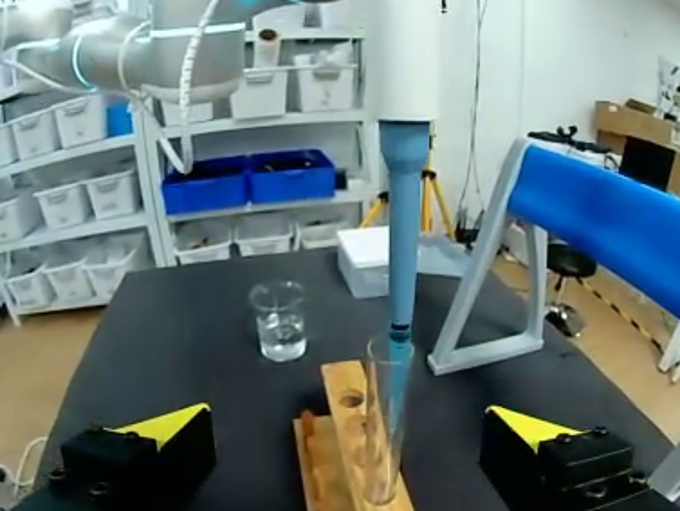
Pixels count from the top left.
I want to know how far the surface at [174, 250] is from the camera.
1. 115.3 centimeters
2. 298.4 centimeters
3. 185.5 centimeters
3.
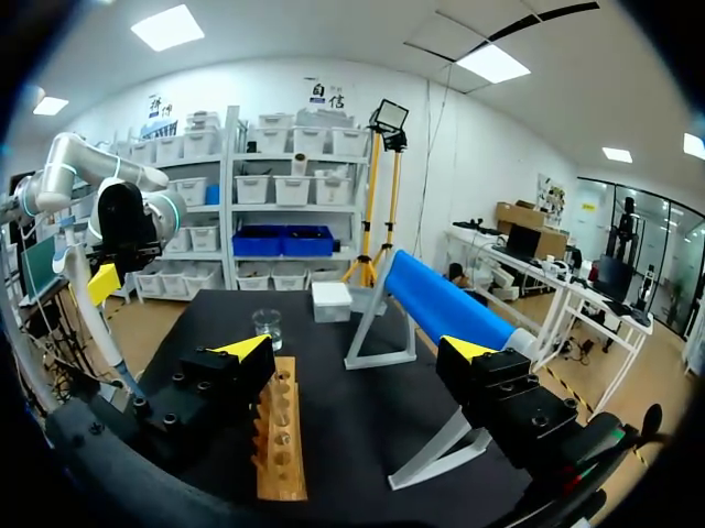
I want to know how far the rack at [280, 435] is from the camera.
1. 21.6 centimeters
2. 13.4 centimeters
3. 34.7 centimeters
1.
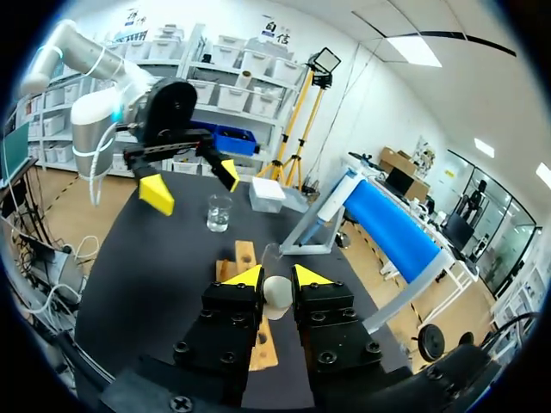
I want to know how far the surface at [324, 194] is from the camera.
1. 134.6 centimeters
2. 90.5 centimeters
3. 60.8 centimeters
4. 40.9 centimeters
4.
